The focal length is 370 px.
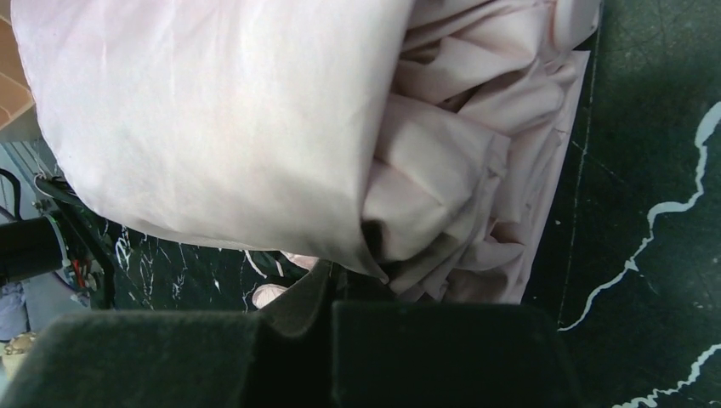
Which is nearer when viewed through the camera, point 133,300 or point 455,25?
point 455,25

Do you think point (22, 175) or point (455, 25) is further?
point (22, 175)

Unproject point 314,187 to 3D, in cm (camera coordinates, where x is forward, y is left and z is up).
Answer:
(6.4, 0.8, 0.4)

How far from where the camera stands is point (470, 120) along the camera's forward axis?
0.076m

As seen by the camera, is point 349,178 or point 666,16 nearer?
point 349,178

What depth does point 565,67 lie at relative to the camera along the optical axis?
90 mm

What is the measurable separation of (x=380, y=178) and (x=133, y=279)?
0.339 meters

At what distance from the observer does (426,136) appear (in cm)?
6.9

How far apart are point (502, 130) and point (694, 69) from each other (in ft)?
0.154

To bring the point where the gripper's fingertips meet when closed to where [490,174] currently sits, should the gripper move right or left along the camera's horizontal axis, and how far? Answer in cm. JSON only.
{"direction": "right", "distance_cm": 3.6}

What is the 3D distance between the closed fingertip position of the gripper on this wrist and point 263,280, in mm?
74

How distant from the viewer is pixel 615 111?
9.2cm

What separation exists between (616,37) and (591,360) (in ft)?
0.294

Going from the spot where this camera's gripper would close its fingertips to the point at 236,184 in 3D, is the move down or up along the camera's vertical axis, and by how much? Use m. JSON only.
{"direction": "up", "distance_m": 0.022}

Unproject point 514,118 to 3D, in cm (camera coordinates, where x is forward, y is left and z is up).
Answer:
(7.9, -3.3, 1.9)

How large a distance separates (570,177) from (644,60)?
0.032m

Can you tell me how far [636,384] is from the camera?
10.3 cm

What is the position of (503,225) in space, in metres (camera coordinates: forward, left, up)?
(0.093, -0.036, -0.005)

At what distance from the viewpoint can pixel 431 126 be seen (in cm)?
7.0

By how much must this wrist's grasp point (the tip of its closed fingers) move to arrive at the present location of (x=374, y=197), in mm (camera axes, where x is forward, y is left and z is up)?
(-83, -10, 19)

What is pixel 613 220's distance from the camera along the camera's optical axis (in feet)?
0.321

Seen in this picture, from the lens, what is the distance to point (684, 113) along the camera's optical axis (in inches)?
3.33

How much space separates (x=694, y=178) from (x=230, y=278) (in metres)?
0.215

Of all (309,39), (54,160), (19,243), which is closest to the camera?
(309,39)

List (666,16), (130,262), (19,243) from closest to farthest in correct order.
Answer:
1. (666,16)
2. (130,262)
3. (19,243)

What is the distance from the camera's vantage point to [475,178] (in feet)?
0.241

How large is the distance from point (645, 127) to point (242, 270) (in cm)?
19.5
